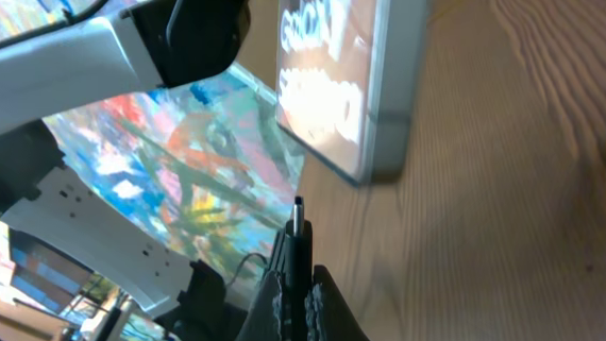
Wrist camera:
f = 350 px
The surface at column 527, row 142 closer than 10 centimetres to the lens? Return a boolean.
False

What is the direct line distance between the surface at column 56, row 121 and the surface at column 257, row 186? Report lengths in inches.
28 inches.

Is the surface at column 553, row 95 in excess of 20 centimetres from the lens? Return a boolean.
True

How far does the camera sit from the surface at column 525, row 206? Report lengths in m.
0.31 metres.

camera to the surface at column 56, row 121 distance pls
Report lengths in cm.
112 centimetres.

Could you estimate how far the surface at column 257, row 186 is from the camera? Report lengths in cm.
115 centimetres.

